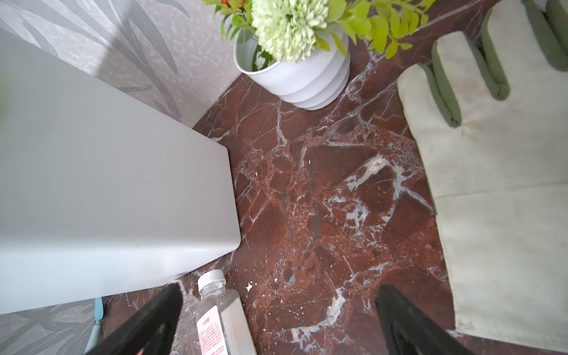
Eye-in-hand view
[request] am I lined up on the potted plant at (290, 36) to within 5 centimetres
Yes or no?
[reply] no
[request] What is the distance that the fingertips are from the white cap at (211, 276) in centimetres? Use a full sentence.
[reply] The distance from the fingertips to the white cap at (211, 276) is 24.8 centimetres.
[request] How far must you still advance to be level with the potted plant at (290, 36) in centimetres? Use a full sentence.
[reply] In the gripper's forward direction, the gap from the tips to the potted plant at (290, 36) measures 12.1 centimetres.
